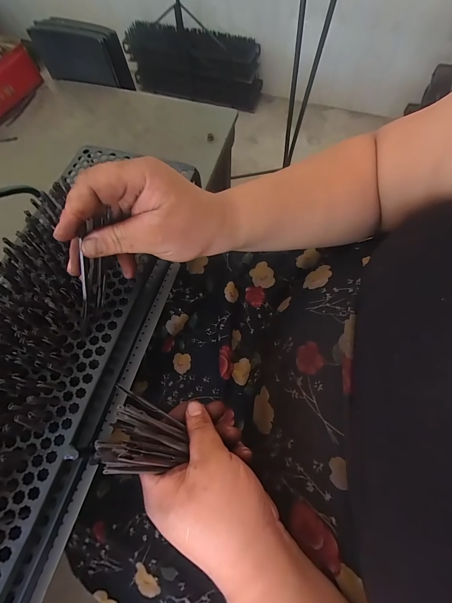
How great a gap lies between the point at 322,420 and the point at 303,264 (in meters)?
0.216

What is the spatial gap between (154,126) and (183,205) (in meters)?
0.368

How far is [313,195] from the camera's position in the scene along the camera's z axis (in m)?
0.261

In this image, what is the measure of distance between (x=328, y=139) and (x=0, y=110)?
3.999ft

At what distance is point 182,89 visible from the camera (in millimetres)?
1309

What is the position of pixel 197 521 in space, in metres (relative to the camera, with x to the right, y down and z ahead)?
(-0.018, 0.138, 0.178)

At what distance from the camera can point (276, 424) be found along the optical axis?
26.0 cm

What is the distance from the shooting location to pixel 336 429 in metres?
0.224

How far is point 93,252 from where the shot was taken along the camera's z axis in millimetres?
205

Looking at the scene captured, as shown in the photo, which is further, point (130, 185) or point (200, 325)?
point (200, 325)

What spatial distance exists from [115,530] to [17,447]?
16.5cm

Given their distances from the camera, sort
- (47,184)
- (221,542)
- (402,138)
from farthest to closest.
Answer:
(47,184) > (402,138) > (221,542)

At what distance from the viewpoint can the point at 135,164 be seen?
0.192m

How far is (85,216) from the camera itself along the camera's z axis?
19.3 centimetres

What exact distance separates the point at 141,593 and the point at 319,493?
0.781 ft

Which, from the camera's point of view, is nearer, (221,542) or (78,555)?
(221,542)

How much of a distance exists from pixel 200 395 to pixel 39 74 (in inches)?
25.25

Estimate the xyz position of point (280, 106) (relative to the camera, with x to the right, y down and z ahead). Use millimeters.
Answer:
(254, -914, 1333)

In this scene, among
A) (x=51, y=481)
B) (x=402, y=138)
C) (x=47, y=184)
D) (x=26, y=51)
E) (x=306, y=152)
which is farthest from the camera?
(x=306, y=152)

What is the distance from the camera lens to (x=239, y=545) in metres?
0.171

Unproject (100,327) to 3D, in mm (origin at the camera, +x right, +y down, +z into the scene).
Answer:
(-111, 23, 251)

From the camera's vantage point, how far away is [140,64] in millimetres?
1228

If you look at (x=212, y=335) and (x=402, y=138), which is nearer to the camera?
(x=402, y=138)
